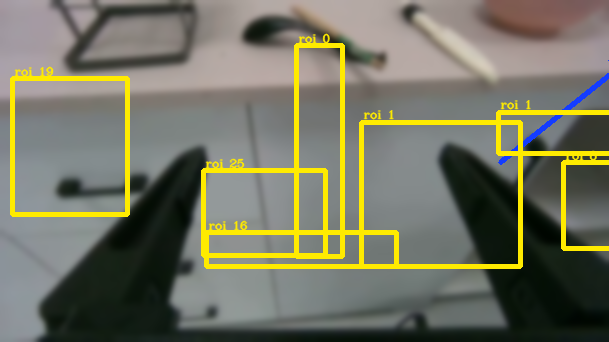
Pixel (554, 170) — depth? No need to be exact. 713 millimeters.
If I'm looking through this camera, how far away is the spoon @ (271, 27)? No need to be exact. 335 millimeters.
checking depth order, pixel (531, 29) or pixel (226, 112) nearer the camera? Pixel (226, 112).
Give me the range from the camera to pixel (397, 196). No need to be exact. 440 millimeters.
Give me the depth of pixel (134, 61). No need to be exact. 308 millimeters.
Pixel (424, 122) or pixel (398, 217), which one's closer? Pixel (424, 122).
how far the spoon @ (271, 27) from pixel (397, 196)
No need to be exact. 273 millimeters.
